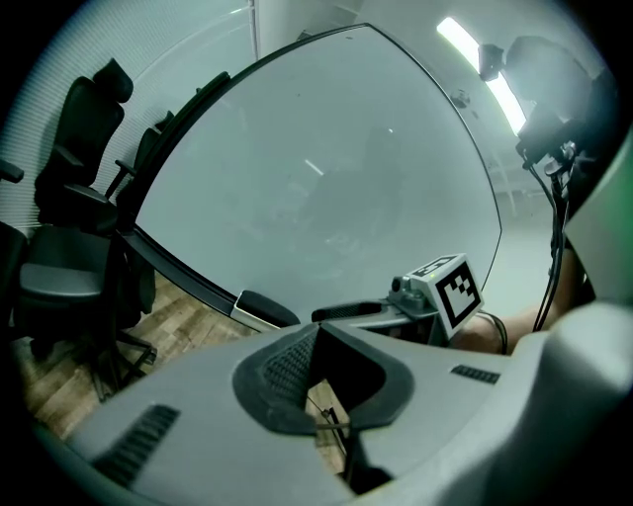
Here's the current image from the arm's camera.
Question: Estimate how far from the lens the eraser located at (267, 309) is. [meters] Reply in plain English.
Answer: Close to 0.208 m.

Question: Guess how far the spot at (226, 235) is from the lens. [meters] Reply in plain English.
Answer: 0.198 m.

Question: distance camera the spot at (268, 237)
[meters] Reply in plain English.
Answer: It's about 0.215 m away.

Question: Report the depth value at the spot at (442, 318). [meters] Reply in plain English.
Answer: I'd estimate 0.108 m.

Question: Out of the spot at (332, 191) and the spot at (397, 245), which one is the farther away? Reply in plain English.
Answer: The spot at (397, 245) is further away.

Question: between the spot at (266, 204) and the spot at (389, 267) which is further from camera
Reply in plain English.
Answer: The spot at (389, 267) sits farther back.

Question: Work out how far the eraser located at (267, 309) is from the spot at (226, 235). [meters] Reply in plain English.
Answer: I'd say 0.125 m.

